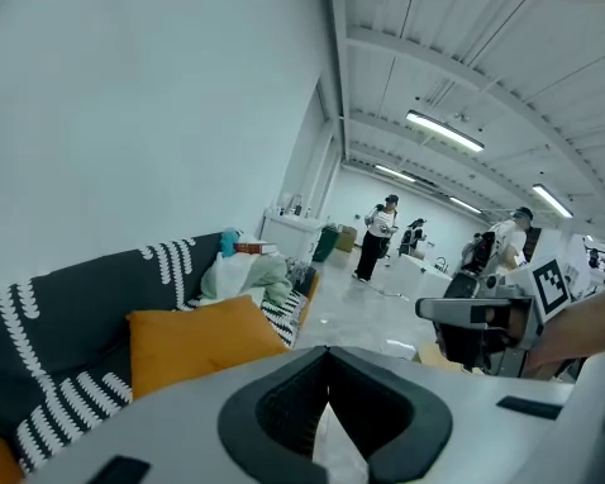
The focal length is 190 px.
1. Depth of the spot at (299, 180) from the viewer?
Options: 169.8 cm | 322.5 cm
322.5 cm
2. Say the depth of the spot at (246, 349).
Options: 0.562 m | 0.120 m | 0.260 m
0.562 m
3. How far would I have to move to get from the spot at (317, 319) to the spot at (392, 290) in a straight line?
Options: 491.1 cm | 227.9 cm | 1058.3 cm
227.9 cm
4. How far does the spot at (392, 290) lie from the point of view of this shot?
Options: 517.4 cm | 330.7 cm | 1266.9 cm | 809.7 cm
330.7 cm
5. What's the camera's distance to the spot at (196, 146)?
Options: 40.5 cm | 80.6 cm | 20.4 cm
80.6 cm
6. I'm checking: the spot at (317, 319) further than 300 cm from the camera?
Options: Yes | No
No
